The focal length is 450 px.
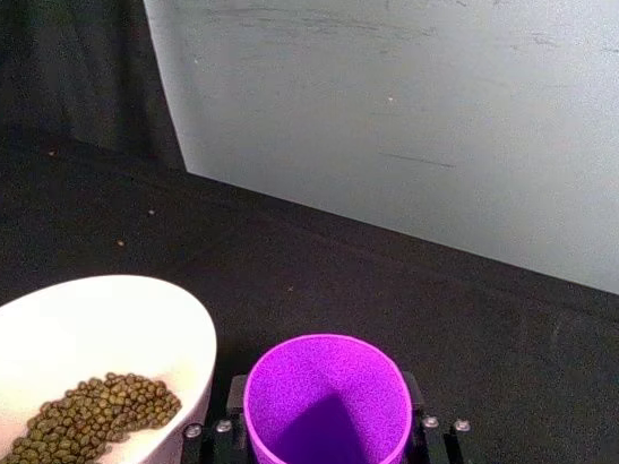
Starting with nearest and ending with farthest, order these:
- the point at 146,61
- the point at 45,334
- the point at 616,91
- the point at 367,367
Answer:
the point at 367,367
the point at 45,334
the point at 616,91
the point at 146,61

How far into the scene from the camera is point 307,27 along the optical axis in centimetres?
70.3

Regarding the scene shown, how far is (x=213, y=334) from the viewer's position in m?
0.214

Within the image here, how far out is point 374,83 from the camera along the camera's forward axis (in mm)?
688

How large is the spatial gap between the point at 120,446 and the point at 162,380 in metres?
0.040

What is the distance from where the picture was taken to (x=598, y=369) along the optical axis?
29.2 centimetres

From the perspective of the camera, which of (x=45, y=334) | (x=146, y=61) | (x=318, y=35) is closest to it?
(x=45, y=334)

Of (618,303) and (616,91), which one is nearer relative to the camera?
(618,303)

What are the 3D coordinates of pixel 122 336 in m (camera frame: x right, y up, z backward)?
(-0.110, -0.062, -0.258)

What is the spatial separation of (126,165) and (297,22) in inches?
14.19

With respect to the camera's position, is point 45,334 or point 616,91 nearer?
point 45,334

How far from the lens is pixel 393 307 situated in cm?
35.2

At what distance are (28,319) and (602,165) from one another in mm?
643

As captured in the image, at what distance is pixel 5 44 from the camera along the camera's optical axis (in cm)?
72.7

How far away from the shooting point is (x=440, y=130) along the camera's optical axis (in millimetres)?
668

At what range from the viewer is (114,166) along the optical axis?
1.880ft

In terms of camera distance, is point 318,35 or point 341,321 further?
point 318,35

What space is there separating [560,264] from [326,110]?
434 millimetres

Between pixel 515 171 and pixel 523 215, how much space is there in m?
0.070

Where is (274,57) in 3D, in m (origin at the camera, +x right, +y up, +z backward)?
(-0.061, 0.301, -0.760)

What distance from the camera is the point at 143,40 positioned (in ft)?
2.575

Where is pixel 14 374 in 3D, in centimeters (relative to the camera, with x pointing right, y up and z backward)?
(-15.5, -7.5, -22.7)

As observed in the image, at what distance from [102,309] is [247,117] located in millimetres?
660
